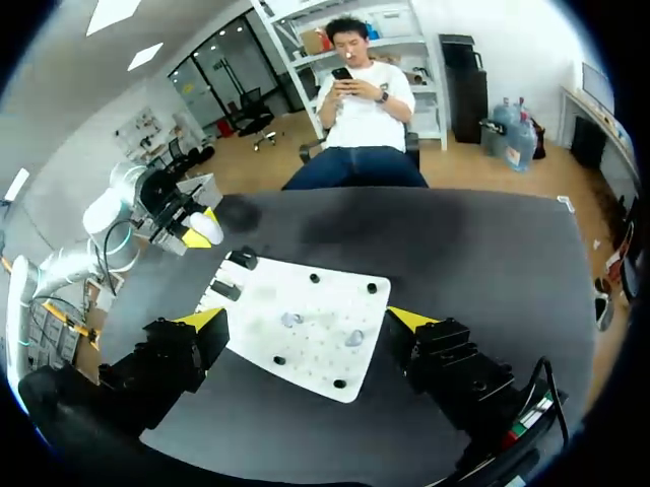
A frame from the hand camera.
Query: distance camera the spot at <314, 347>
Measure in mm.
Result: 234 millimeters
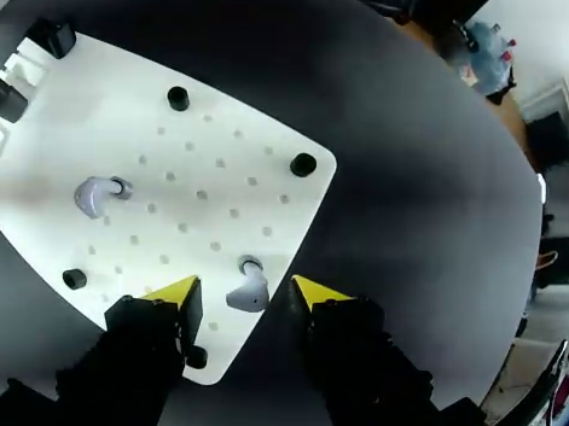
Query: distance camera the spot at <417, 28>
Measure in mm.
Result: 1268 millimeters
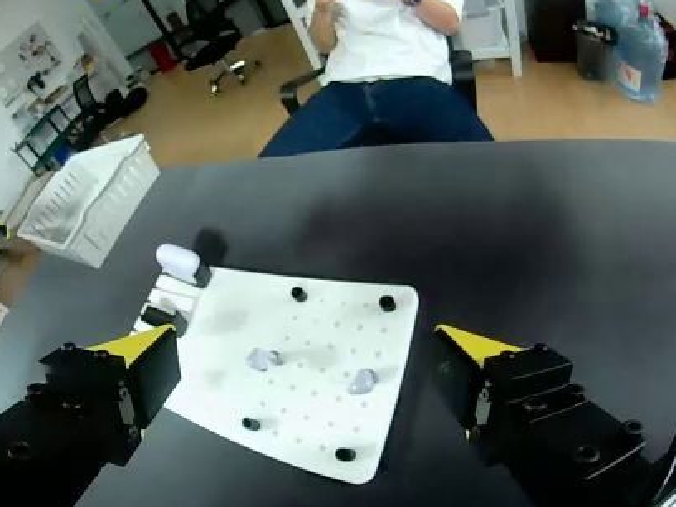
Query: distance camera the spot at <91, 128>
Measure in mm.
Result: 2546 millimeters
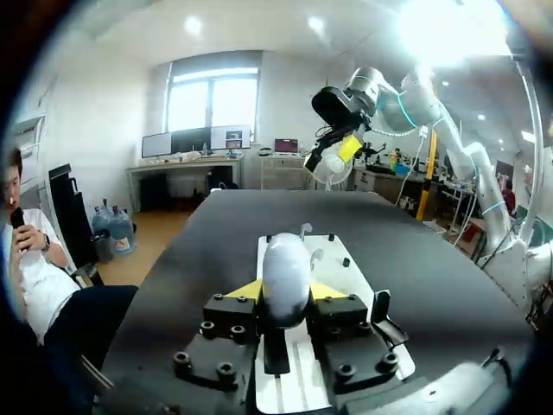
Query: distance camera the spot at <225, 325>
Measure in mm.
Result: 64 millimeters
